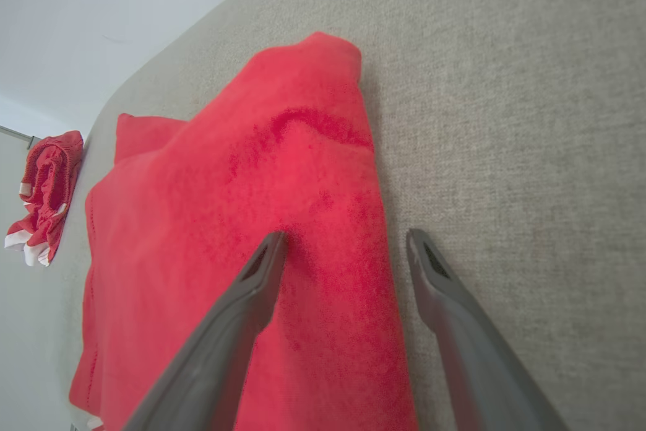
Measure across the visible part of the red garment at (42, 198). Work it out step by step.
Actual size ≈ 18.3 cm
Edges: (26, 261), (60, 136)
Size in pixels = sqrt((60 - 26)^2 + (261 - 136)^2) = 130 px
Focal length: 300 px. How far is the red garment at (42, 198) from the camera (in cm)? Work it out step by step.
Depth = focal length * actual size / size in pixels = 300 * 18.3 / 130 = 42.2 cm
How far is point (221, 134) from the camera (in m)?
0.122
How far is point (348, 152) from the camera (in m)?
0.114
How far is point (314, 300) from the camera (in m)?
0.106
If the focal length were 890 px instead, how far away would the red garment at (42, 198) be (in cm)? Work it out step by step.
Depth = focal length * actual size / size in pixels = 890 * 18.3 / 130 = 125.3 cm
